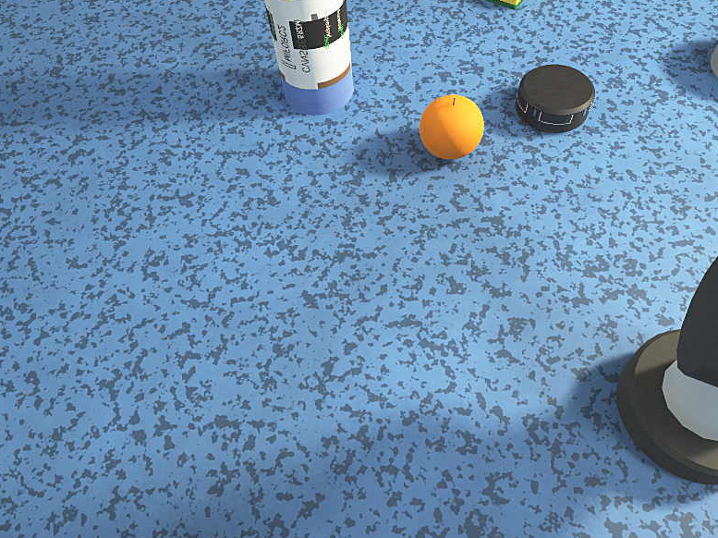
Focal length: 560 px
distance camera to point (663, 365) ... 45.9 centimeters
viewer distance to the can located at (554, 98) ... 63.0 centimeters
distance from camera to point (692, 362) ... 35.4 centimeters
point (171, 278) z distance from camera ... 57.4 centimeters
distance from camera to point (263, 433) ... 48.4 centimeters
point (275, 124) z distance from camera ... 68.4 centimeters
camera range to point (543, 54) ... 72.4 centimeters
